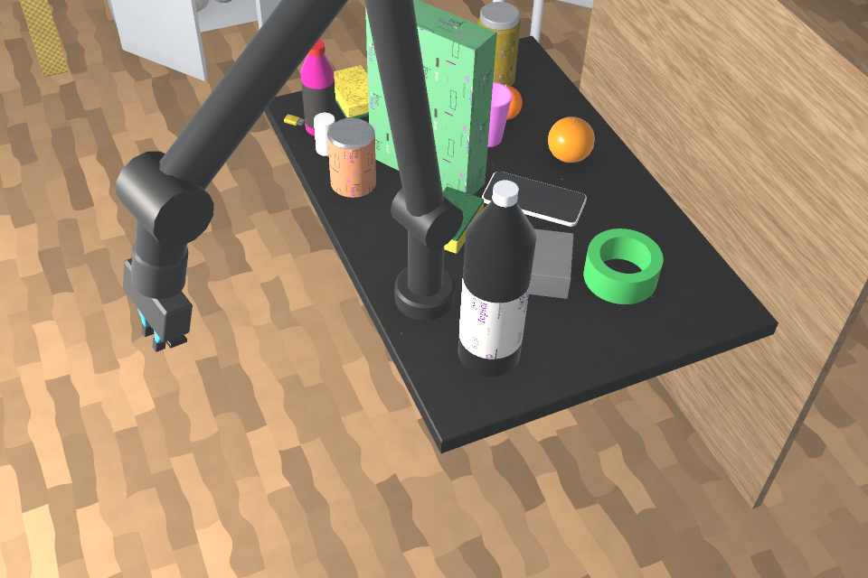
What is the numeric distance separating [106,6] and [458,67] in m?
1.98

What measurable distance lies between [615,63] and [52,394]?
52.14 inches

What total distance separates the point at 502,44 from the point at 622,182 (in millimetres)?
324

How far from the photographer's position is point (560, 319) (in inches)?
58.62

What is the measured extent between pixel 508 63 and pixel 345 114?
30.1 cm

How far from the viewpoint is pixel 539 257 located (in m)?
1.51

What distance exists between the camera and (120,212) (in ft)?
8.17

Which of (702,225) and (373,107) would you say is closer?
(373,107)

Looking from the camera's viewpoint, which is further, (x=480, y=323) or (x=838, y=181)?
(x=838, y=181)

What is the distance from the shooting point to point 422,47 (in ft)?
4.88

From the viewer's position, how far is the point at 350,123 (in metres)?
1.60

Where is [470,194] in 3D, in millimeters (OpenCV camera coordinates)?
(58, -149, 1614)

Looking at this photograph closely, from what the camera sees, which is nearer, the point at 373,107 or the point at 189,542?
the point at 373,107

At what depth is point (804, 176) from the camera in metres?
1.56

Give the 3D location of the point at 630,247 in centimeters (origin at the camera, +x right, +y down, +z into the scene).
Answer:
(29.8, -6.4, 155.0)

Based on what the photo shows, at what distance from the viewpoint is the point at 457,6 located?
123.18 inches

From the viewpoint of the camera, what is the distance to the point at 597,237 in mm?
1536
